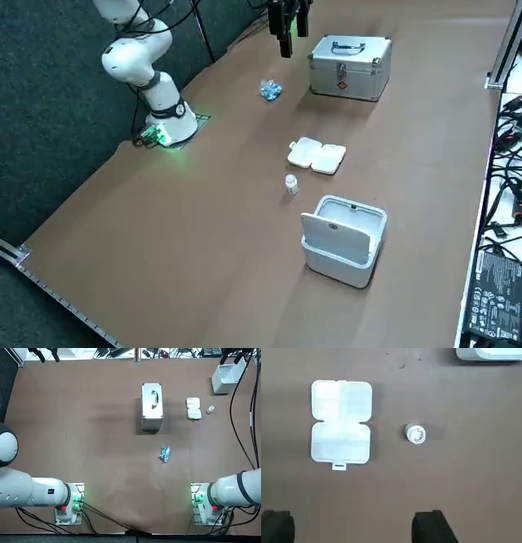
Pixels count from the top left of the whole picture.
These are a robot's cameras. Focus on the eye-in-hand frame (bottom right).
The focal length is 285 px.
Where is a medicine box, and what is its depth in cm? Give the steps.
Pixel: (341, 422)
Edges: (341, 380), (341, 469)
Size in pixels = 469 − 380 = 89 px
Physical size ≈ 16.4 cm
Distance = focal length × physical size / size in pixels = 285 × 16.4 / 89 = 52.5 cm
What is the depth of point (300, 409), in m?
0.541
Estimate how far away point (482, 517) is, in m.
0.586
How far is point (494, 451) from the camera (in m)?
0.558
